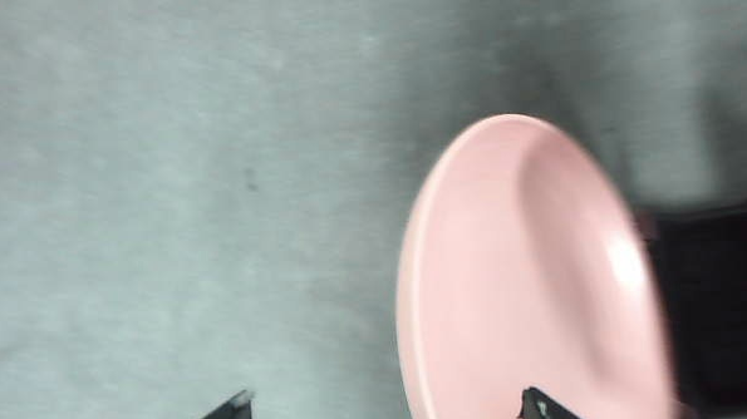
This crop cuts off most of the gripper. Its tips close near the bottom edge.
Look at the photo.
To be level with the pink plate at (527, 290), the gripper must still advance 162 millimetres.
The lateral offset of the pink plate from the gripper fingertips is 69 millimetres right.
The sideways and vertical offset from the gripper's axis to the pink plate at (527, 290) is 69 millimetres right and 39 millimetres down.
